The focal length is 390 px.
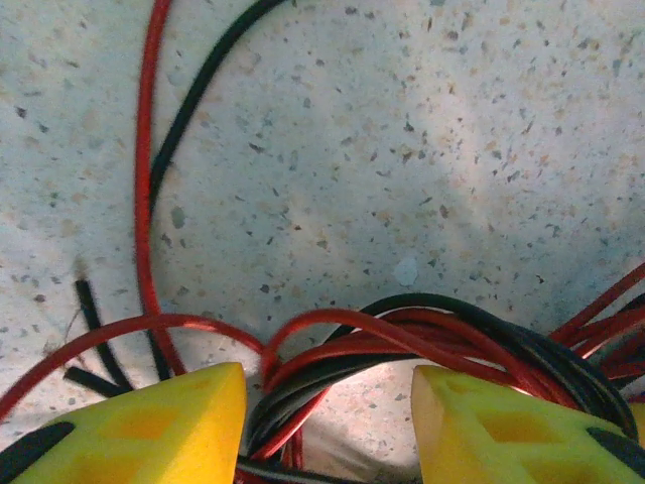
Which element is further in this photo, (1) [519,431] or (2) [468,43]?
(2) [468,43]

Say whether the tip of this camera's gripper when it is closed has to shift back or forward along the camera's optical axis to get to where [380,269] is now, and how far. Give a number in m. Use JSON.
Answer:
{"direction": "forward", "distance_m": 0.017}

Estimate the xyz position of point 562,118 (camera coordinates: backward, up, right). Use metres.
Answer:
(-0.108, 0.034, 0.067)

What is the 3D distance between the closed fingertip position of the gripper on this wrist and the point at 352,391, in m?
0.029

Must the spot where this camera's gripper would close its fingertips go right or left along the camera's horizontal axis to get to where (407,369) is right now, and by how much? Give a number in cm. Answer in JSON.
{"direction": "right", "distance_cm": 2.5}

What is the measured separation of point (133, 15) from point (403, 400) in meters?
0.126

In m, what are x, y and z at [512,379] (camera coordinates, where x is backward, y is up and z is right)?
(-0.086, -0.031, 0.042)

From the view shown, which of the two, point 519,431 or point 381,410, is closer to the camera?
point 519,431

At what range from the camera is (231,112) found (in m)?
0.096

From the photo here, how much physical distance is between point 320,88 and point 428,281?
0.199 feet

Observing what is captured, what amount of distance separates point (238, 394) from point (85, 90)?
0.078 metres

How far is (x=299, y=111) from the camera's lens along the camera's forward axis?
98 mm

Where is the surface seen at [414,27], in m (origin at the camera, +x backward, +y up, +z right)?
(-0.097, 0.053, 0.023)

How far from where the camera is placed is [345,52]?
3.78 inches

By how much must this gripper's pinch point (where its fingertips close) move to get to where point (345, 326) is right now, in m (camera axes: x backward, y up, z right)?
(-0.011, 0.012, 0.005)

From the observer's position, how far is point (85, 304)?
0.330ft

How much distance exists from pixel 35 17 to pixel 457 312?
0.117m

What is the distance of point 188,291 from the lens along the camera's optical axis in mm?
105

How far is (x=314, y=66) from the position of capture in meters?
0.096

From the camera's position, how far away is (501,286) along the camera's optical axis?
0.117 metres

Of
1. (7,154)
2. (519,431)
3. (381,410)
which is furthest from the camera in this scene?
(381,410)

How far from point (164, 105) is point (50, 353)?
0.072 metres

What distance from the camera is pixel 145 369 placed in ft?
0.354

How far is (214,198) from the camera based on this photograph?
0.100m

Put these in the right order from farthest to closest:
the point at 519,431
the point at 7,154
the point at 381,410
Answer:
the point at 381,410, the point at 7,154, the point at 519,431

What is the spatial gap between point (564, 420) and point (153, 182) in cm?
9.8
